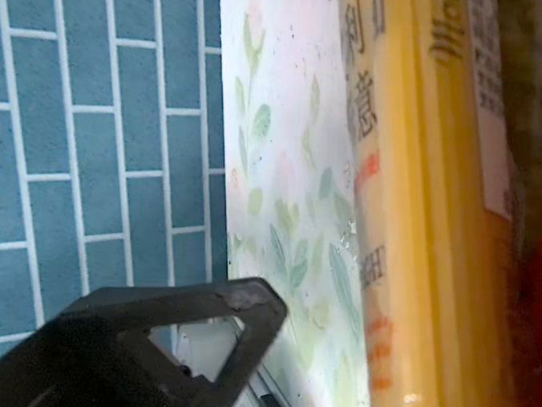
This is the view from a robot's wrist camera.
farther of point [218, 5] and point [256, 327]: Point [218, 5].
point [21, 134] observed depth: 62.9 cm.
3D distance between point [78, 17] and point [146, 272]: 25.4 cm.
